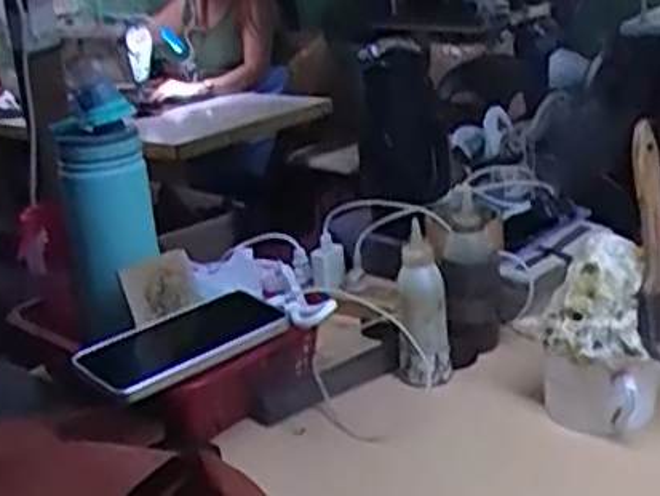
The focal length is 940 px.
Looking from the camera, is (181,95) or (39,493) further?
(181,95)

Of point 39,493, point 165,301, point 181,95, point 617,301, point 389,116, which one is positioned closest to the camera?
point 39,493

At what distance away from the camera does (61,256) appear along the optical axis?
0.80 meters

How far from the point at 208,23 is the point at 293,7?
64.8 centimetres

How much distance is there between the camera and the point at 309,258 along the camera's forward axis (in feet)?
3.08

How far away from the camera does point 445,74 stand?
2.40 metres

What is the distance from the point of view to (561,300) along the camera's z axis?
2.335 feet

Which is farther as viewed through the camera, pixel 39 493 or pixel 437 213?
pixel 437 213

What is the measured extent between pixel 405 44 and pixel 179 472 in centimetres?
52.6

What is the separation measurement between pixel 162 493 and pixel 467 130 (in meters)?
0.85

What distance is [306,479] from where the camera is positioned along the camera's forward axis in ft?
2.28

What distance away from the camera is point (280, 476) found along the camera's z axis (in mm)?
696

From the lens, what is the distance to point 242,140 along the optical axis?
2115 millimetres

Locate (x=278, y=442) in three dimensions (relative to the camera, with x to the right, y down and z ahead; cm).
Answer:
(-4.0, 15.2, 73.1)

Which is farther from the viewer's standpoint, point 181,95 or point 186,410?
point 181,95

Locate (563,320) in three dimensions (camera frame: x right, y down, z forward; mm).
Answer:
(176, 55, 702)

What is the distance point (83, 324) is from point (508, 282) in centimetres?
38.8

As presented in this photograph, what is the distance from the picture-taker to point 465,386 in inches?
30.68

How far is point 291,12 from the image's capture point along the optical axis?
9.242 ft

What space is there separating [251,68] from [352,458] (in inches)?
61.93

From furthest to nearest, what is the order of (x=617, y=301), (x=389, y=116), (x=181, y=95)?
1. (x=181, y=95)
2. (x=389, y=116)
3. (x=617, y=301)

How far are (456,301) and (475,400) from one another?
0.10 meters

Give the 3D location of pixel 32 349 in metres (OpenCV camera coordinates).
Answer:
(-0.271, 0.093, 0.856)
